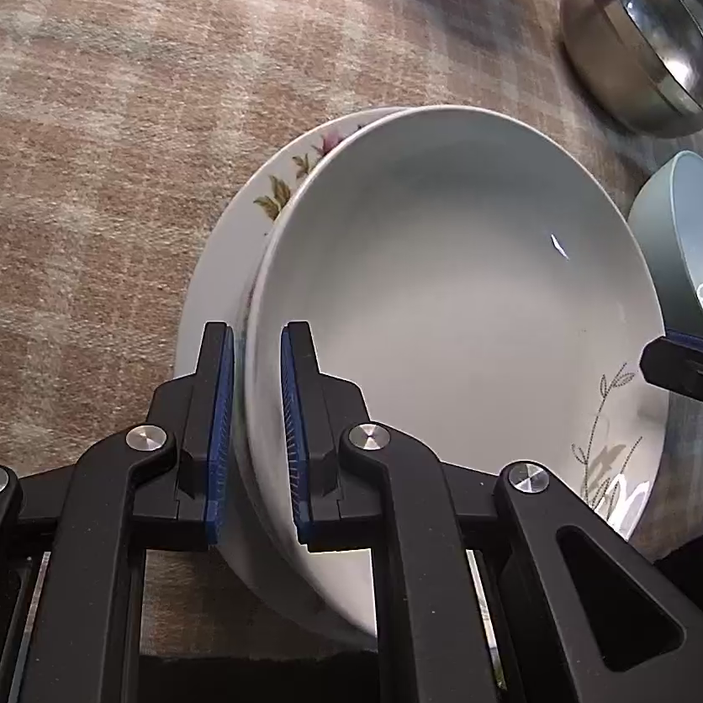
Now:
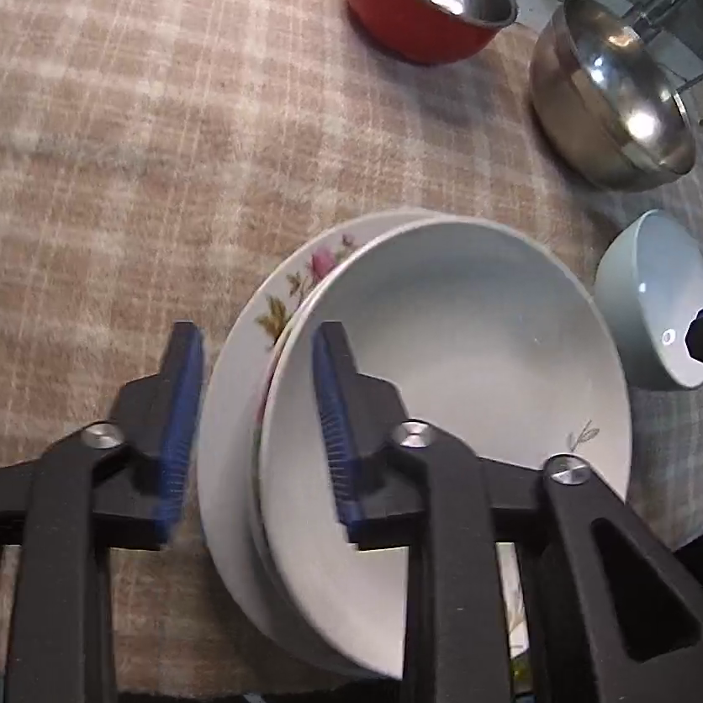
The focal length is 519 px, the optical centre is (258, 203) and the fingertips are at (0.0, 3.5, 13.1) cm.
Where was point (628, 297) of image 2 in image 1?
[666, 235]
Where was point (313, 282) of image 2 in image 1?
[318, 163]
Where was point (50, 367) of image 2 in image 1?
[26, 249]
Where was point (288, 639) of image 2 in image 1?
[273, 595]
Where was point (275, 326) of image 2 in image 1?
[276, 208]
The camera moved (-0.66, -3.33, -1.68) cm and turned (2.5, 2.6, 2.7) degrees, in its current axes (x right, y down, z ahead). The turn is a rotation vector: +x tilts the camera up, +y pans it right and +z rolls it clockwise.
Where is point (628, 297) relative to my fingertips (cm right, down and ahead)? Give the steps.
Same point in image 1: (666, 235)
Lens distortion: too large to triangulate
Estimated depth ≈ 20.7 cm
Right of the camera ≈ 18.4 cm
Down from the camera ≈ 4.7 cm
From the fingertips = (right, down, depth) − fingertips = (18.4, 4.7, 20.7) − (0.0, 3.5, 13.1) = (18.4, 1.2, 7.6) cm
Between the fingers? no
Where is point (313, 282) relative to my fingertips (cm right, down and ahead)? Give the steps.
Same point in image 1: (318, 163)
Lens distortion: small
Without the rotation = (318, 163) rotated by (-2.5, -2.6, -2.7) degrees = (293, 184)
Disparity in y = 184 − 282 = -98 px
Pixels from centre = 184 − 203 = -19 px
Depth = (focal length × move down − pixels from centre × move ahead) ÷ disparity = (519 × (-3.33) − (-19) × (-1.68)) ÷ (-98) = (-1728.27 − 31.92) ÷ (-98) = -1760.19 ÷ (-98) = 18.0 cm
Right of the camera = (x − centre x) × depth ÷ focal length = (313 − 258) × 18.0 ÷ 519 = 1.9 cm
Down from the camera = (y − centre y) × depth ÷ focal length = (282 − 203) × 18.0 ÷ 519 = 2.7 cm
From the fingertips = (right, down, depth) − fingertips = (1.9, 2.7, 18.0) − (0.0, 3.5, 13.1) = (1.9, -0.8, 4.9) cm
Between the fingers? no
